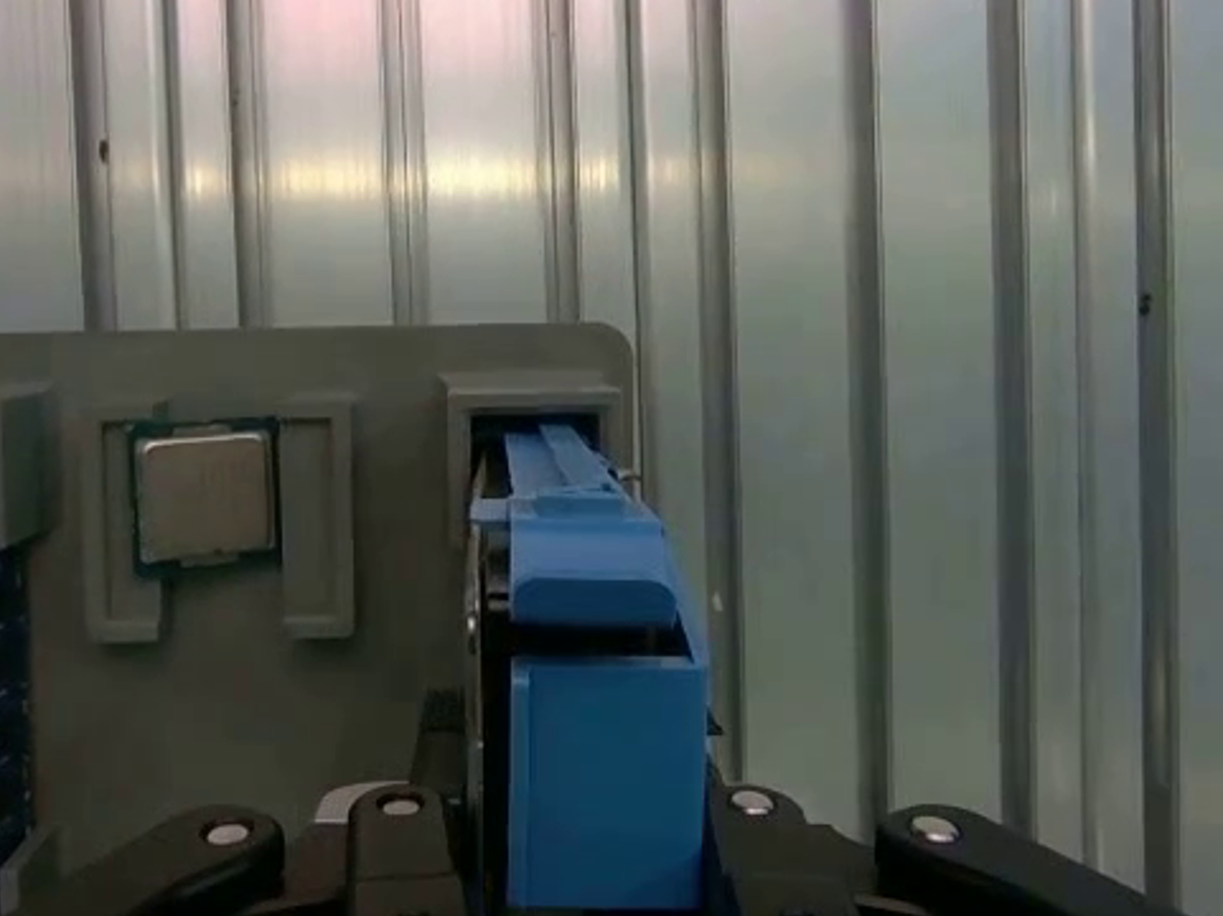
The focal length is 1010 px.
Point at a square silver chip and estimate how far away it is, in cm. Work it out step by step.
Position in the image: (202, 474)
Edges: (201, 426), (206, 563)
Apparent size = √((206 − 201)² + (563 − 426)²) = 137 px
Real size ≈ 3.4 cm
Depth = focal length × real size ÷ apparent size = 1010 × 3.4 ÷ 137 = 25.1 cm
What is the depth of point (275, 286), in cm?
26.1
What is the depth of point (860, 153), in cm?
26.8
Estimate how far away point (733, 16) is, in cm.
26.5
